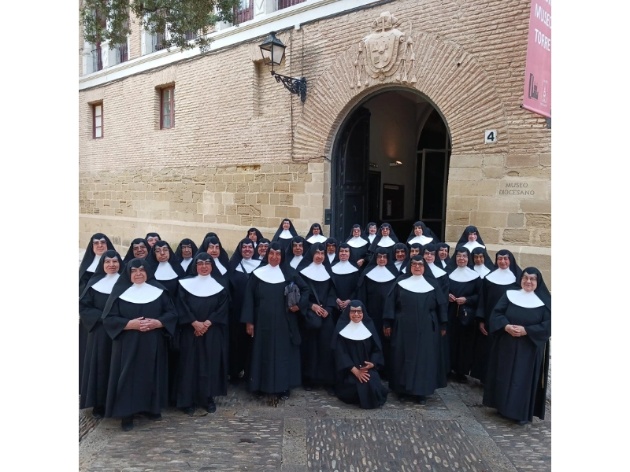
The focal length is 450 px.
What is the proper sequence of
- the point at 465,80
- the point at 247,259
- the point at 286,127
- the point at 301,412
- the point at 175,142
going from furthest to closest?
1. the point at 175,142
2. the point at 286,127
3. the point at 465,80
4. the point at 247,259
5. the point at 301,412

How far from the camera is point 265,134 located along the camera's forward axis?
10648mm

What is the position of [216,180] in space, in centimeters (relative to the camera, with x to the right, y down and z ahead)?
(-256, -144, 1170)

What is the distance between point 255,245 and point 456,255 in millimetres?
2964

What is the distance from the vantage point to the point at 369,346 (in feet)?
15.4

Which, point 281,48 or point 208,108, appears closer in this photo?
point 281,48

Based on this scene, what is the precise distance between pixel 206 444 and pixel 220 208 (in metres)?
8.37

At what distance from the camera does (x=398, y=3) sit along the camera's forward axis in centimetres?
854

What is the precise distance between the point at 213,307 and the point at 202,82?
28.6 ft

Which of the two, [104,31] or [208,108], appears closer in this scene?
[104,31]

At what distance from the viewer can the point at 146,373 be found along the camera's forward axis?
4141 mm

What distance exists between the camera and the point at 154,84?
41.8 feet

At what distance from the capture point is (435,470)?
11.8ft

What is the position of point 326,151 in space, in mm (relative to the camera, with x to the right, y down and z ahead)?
(249, -1843, 9820)

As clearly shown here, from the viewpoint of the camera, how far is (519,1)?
7324mm

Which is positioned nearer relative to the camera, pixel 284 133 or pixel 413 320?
pixel 413 320

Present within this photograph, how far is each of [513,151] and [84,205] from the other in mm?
13927

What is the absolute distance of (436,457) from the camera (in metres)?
3.76

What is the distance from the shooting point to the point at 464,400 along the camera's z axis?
16.0ft

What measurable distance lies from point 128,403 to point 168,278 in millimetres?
1468

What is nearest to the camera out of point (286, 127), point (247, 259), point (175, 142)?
point (247, 259)

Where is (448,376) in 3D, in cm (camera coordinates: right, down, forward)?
(164, 173, 554)

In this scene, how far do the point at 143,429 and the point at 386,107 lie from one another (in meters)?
11.9
